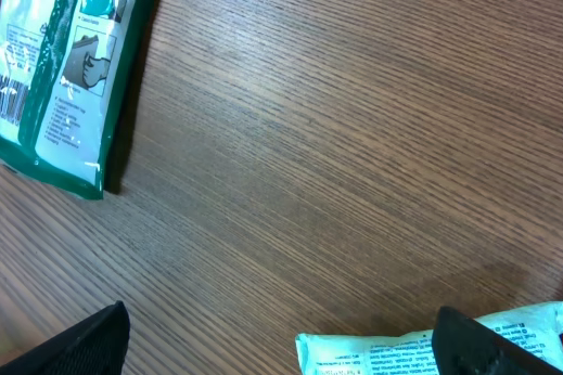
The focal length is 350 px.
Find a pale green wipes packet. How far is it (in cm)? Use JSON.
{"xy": [345, 362], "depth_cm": 16.9}
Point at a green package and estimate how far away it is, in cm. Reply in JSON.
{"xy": [65, 41], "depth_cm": 24.6}
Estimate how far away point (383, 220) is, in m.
0.185
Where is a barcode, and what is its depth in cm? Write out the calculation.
Location: (8, 92)
Opposite edges: (1, 117), (13, 80)
Apparent size = sqrt((13 - 1)^2 + (117 - 80)^2) = 39 px
Real size ≈ 3.0 cm
Distance from the camera = focal length * real size / apparent size = 350 * 3.0 / 39 = 26.9 cm
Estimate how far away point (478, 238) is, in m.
0.169
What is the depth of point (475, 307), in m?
0.171
